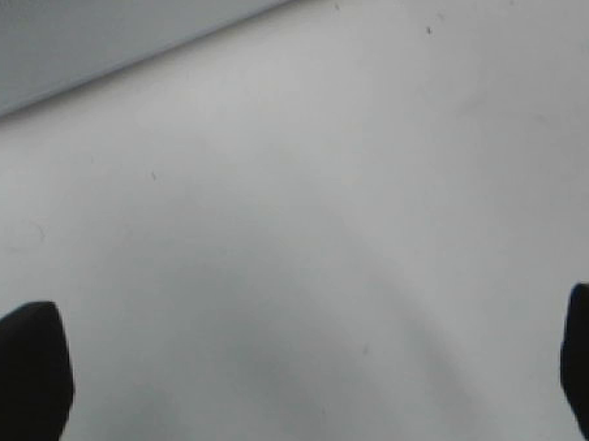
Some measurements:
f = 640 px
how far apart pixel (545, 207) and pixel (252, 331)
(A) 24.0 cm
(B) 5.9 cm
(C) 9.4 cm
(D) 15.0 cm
D
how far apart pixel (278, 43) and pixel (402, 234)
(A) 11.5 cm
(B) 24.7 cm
A
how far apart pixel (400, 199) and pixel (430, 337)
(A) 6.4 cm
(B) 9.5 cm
A
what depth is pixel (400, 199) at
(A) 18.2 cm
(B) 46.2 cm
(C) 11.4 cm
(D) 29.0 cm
D
